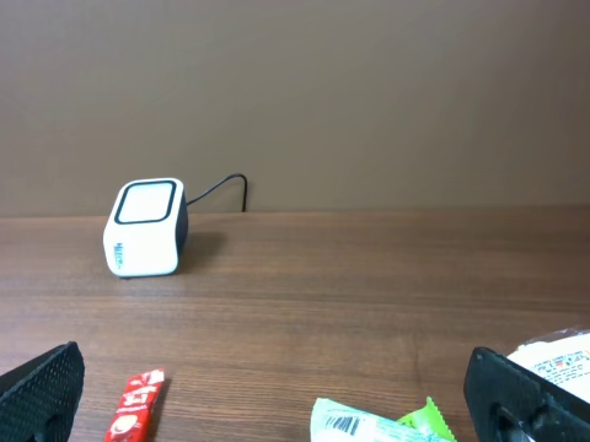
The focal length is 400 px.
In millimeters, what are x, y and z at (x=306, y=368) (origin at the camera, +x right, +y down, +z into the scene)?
(10, 126, 340)

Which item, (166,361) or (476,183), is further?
(476,183)

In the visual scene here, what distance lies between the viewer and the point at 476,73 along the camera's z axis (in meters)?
0.53

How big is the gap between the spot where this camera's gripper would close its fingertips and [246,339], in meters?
0.29

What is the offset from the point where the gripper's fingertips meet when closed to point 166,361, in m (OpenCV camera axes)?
(-0.111, 0.093, 0.259)

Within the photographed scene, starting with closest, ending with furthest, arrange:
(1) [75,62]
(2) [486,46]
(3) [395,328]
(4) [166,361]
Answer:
(4) [166,361]
(3) [395,328]
(2) [486,46]
(1) [75,62]

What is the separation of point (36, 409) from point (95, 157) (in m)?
0.63

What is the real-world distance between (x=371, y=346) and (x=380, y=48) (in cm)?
37.9

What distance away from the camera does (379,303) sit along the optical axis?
0.42 meters

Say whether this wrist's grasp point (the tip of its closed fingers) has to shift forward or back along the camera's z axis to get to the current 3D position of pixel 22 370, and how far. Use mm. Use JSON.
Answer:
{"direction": "back", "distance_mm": 21}

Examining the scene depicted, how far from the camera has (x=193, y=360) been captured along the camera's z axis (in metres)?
0.35

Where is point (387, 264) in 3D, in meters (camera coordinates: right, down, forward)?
(0.111, 0.052, 0.484)

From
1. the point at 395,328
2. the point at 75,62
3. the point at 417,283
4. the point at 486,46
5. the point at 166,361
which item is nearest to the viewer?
the point at 166,361

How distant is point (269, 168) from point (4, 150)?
442mm

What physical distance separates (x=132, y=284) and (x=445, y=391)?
1.166 feet

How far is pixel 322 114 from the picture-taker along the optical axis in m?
0.57

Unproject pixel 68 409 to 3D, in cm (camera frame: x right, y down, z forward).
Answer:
(-5.1, 4.2, 8.6)

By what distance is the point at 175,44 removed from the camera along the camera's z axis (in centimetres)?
53.8

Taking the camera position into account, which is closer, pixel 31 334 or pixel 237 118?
pixel 31 334

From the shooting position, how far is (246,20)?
0.52 m

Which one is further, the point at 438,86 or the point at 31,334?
the point at 438,86

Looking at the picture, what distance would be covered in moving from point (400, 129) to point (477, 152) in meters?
0.12

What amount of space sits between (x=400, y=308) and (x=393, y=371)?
8.6cm

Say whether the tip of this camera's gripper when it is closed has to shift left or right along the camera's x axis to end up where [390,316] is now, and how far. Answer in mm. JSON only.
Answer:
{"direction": "right", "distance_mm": 99}

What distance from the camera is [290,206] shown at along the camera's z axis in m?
0.64

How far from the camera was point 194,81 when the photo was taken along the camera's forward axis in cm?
55.9

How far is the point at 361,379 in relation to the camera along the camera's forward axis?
1.072 feet
